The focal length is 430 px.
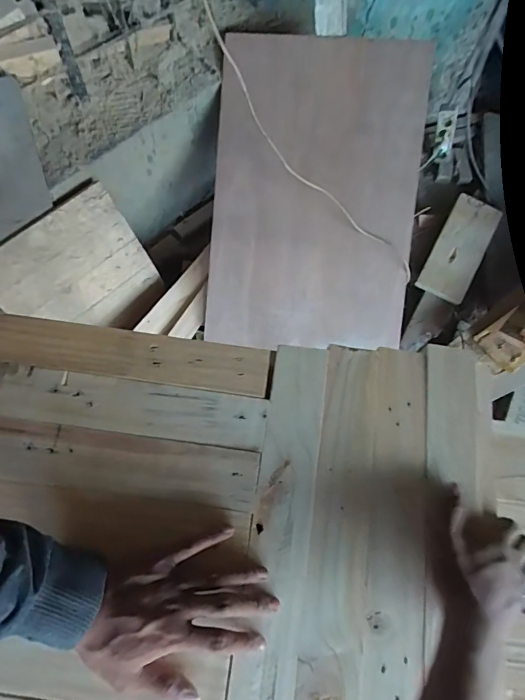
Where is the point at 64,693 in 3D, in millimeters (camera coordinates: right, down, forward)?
(-174, 303, 379)

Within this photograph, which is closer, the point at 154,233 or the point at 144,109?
the point at 144,109

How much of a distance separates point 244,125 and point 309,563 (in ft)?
3.565

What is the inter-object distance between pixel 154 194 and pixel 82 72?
1.172 feet

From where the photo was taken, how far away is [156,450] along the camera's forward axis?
456 millimetres

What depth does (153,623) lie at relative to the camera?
14.49 inches

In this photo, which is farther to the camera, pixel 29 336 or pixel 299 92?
pixel 299 92

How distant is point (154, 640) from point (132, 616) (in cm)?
2.7

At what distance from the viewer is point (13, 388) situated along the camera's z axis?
47.4 cm

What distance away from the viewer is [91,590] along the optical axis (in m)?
0.367

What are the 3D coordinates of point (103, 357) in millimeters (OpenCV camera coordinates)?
(-181, 8, 489)

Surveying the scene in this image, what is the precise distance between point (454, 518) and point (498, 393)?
104.3 centimetres

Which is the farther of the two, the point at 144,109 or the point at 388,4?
the point at 388,4

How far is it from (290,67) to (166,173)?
45.7 centimetres

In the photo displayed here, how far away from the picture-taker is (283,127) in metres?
1.156

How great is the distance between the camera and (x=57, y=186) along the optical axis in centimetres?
106.8

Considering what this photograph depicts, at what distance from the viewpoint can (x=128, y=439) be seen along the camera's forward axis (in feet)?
1.511

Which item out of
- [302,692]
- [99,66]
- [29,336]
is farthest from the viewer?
[99,66]

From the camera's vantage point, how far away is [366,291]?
3.899 ft

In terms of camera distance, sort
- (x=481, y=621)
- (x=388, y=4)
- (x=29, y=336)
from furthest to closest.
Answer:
(x=388, y=4)
(x=29, y=336)
(x=481, y=621)

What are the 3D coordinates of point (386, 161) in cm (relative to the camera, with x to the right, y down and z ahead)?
(33.3, -50.4, 115.3)

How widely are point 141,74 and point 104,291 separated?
0.584 metres

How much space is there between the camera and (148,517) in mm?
435
